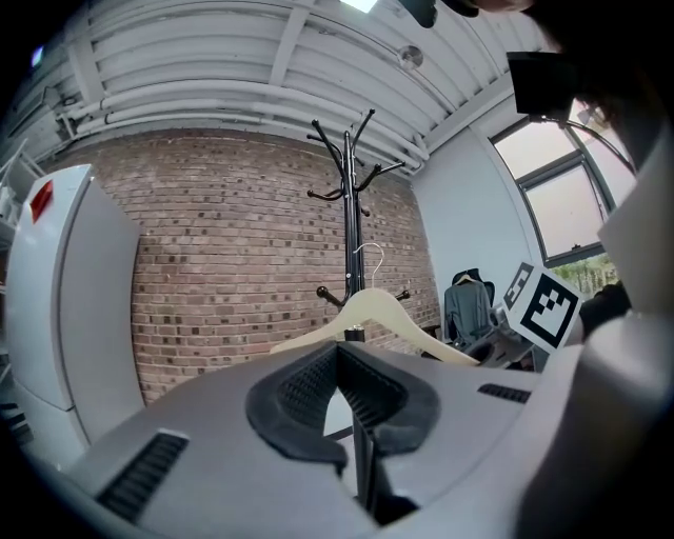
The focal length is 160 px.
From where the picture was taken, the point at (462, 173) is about 136.6 cm away.
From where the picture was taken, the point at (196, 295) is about 72.4 cm away.
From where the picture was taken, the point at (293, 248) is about 105.1 cm away.
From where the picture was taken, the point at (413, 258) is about 165.2 cm away.
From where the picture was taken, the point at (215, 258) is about 81.2 cm away.
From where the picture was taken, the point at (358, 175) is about 155.5 cm away.
